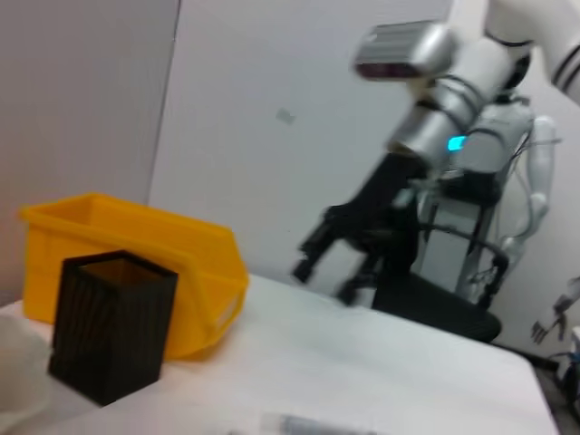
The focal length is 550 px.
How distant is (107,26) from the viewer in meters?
0.719

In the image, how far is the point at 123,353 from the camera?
1.535 feet

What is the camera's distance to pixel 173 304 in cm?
50.8

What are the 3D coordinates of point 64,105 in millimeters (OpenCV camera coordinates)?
(-263, -137, 669)

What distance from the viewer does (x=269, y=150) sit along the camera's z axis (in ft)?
2.920

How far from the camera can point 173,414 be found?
47.8 centimetres

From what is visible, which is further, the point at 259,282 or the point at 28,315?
the point at 259,282

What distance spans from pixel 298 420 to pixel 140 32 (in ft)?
1.979

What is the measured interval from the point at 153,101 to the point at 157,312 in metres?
0.497

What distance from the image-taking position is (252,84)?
87.4 centimetres

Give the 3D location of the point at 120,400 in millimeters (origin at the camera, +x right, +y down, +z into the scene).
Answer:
(-141, 156, 482)

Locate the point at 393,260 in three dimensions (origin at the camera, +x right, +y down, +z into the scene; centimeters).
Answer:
(41.8, 15.5, 210.0)

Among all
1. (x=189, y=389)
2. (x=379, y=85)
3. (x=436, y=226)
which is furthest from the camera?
(x=436, y=226)

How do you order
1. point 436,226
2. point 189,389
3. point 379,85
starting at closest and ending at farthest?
1. point 189,389
2. point 379,85
3. point 436,226

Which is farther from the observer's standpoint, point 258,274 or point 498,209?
point 498,209

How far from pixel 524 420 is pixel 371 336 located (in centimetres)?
21.0

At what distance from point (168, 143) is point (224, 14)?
0.224 m

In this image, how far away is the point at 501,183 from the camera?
2.407 metres

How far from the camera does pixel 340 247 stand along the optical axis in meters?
0.899

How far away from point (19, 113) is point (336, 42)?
1.513 feet

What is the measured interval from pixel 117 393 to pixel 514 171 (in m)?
2.412

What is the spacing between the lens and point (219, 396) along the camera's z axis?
20.54 inches

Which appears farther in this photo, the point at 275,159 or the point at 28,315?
the point at 275,159
